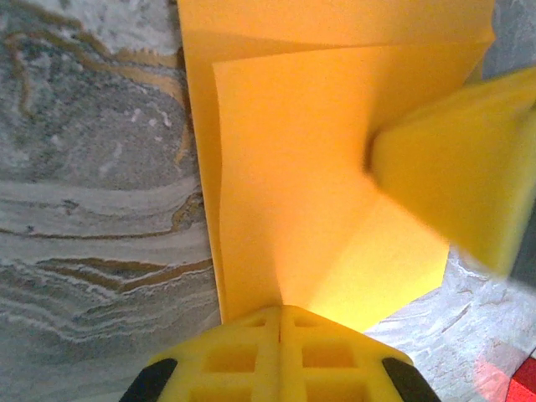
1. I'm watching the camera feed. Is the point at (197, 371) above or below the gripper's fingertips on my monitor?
Below.
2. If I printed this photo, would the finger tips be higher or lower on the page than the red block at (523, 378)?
Higher.
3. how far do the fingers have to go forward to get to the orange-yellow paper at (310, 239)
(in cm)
0.6 centimeters.
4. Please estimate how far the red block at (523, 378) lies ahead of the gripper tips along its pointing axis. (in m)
0.120 meters.
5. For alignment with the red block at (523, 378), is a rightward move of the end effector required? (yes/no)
Yes.
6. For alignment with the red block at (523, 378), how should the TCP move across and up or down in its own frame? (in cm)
21.3 centimeters to the right, then 18.6 centimeters down.
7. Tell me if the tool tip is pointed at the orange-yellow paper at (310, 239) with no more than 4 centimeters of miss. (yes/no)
Yes.
